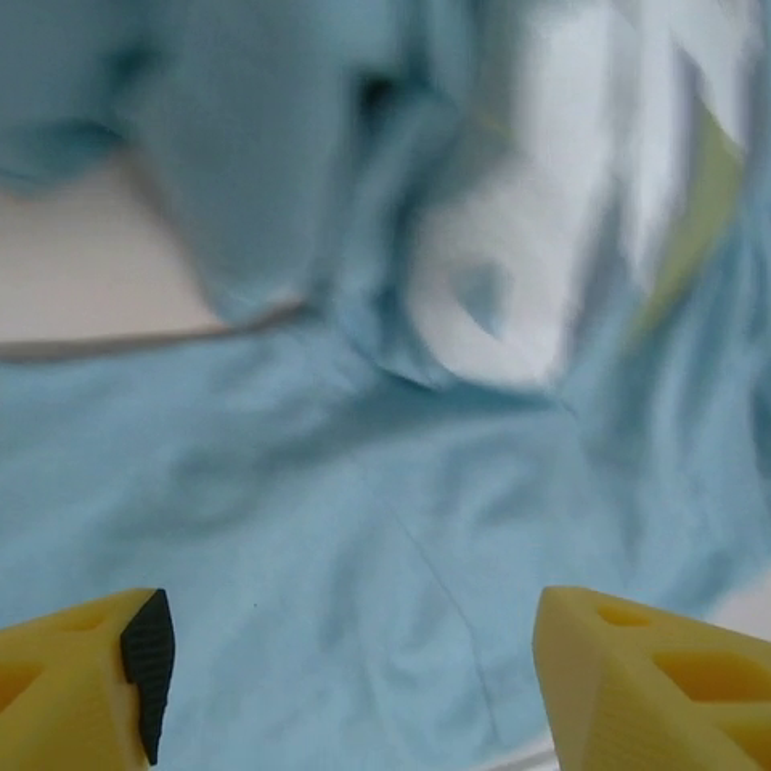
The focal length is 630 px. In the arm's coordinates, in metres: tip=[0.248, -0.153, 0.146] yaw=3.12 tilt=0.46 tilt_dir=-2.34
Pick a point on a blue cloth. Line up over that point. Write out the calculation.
Blue cloth: pixel (352, 521)
Spot straight below the gripper: (228, 448)
Offset right in the image ≈ 0.045 m
Offset up in the image ≈ -0.032 m
Image right, in the arm's axes = (cos(yaw), sin(yaw)) = (cos(3.12), sin(3.12)) = (-1.000, 0.022)
Image up, in the arm's axes = (-sin(yaw), cos(yaw)) = (-0.022, -1.000)
Move = offset right * image right + offset up * image up = 0.045 * (-1.000, 0.022) + (-0.032) * (-0.022, -1.000) = (-0.044, 0.033) m
Target = tip + move = (0.248, -0.153) + (-0.044, 0.033) = (0.204, -0.120) m
Distance to move = sqrt((-0.044)^2 + 0.033^2) = 0.055 m
Lined up to begin with (within 0.02 m)? 0.055 >= 0.02, so no
